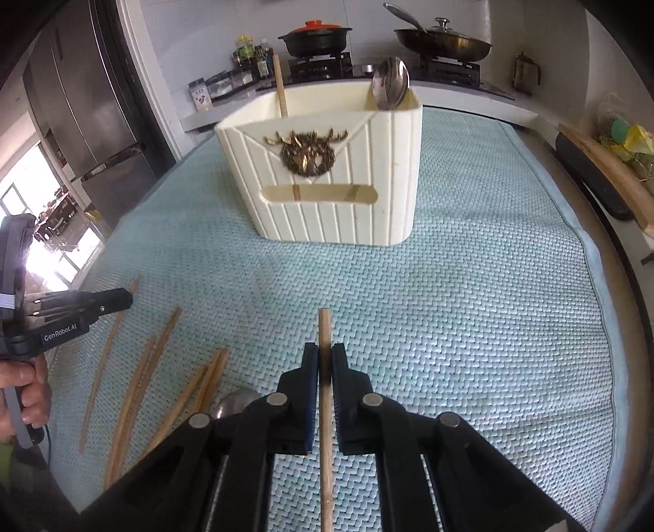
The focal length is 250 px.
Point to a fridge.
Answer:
[94, 107]

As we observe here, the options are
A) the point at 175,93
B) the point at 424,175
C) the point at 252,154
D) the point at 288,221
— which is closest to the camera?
the point at 252,154

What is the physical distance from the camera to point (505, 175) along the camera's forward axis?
274mm

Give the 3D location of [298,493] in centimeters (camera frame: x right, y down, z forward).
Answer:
(-1.6, 13.5, 12.0)

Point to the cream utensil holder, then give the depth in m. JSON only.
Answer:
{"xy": [327, 180], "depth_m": 0.175}

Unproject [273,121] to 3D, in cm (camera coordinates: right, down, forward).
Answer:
(-3.3, -10.8, 14.1)

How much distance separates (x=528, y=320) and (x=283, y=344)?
8.10 inches

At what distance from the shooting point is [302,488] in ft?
0.400

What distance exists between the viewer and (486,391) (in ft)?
0.452

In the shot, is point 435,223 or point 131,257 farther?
point 131,257

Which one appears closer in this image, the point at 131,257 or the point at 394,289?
the point at 394,289

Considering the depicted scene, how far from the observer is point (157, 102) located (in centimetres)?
48.0

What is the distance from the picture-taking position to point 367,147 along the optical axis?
0.480 feet

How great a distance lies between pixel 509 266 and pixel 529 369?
10.2cm

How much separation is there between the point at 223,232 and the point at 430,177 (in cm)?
26.7

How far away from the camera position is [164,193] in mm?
385

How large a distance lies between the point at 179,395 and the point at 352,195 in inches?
8.47

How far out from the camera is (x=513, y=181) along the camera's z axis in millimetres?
265

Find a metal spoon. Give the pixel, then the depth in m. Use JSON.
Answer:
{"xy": [390, 88], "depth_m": 0.178}

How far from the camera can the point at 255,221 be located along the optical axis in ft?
0.769
